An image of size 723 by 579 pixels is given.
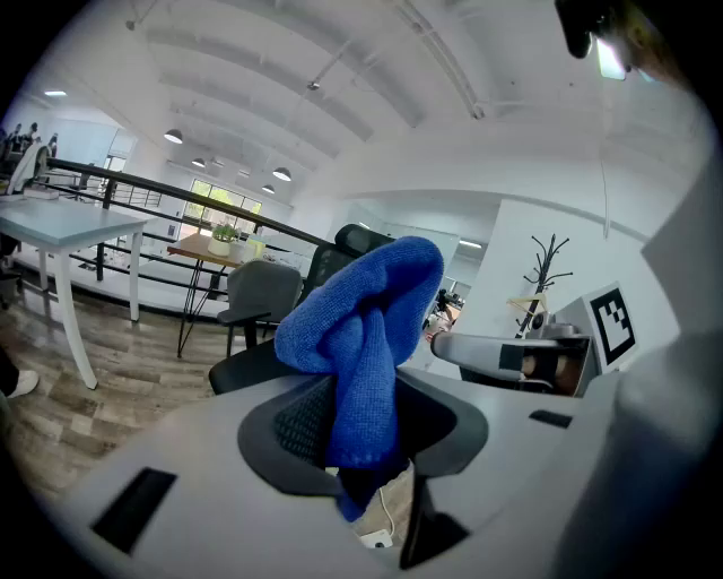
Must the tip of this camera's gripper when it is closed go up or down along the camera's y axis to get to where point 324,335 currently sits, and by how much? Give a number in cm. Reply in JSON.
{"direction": "up", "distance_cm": 2.8}

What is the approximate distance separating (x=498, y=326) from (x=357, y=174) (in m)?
3.73

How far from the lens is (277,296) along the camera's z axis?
940 millimetres

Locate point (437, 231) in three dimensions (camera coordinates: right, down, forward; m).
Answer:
(1.909, -1.360, 3.884)

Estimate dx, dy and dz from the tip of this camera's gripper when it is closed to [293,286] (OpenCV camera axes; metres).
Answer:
(-0.401, -0.052, 0.850)

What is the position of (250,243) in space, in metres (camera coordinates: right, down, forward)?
(-0.606, -0.236, 0.833)

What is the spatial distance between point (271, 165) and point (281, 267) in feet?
20.54

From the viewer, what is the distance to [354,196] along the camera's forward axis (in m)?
3.43

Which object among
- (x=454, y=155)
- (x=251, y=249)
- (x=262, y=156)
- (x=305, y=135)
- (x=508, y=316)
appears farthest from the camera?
(x=262, y=156)

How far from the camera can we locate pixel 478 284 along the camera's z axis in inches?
56.71

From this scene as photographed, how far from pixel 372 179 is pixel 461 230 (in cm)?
224.0

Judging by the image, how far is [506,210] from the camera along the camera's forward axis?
4.231ft

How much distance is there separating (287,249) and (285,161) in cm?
502.5

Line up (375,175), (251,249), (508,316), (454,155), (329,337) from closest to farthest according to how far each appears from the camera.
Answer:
(329,337) < (251,249) < (508,316) < (454,155) < (375,175)

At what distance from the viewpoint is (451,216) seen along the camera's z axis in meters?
3.56

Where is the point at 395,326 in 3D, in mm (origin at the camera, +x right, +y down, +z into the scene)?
(21, 23, 97)

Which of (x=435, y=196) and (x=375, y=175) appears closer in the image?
(x=435, y=196)

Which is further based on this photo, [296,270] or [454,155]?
[454,155]

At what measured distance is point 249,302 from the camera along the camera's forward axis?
2.842 ft

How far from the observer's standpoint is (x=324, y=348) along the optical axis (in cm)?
8.6

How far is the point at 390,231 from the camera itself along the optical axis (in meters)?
5.05

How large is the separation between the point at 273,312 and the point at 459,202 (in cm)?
420.8

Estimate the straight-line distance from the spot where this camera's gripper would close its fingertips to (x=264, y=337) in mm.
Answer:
1698

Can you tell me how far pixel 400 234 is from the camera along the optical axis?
474.1 cm

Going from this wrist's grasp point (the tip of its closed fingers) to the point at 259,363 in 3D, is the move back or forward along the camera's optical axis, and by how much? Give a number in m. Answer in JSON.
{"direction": "forward", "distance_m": 0.487}

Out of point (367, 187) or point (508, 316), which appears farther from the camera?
point (367, 187)

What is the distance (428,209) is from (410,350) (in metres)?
4.74
